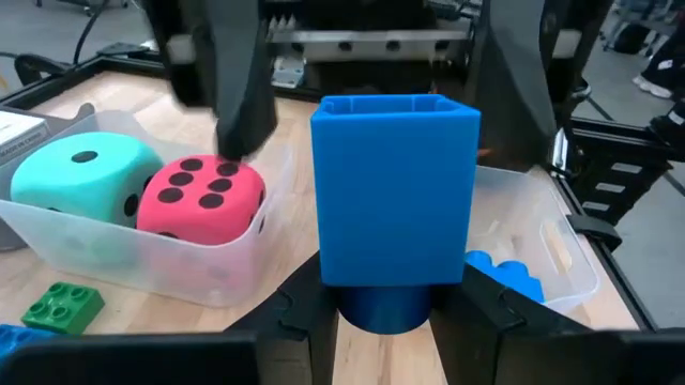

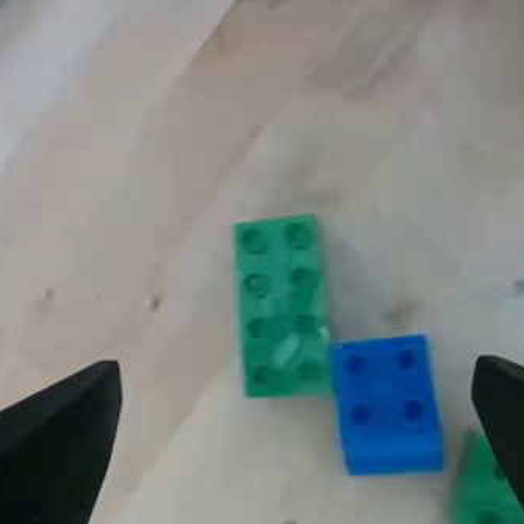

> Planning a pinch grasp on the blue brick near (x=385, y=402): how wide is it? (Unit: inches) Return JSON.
{"result_in": 1.2}
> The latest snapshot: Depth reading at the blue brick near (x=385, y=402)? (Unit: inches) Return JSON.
{"result_in": 6.4}
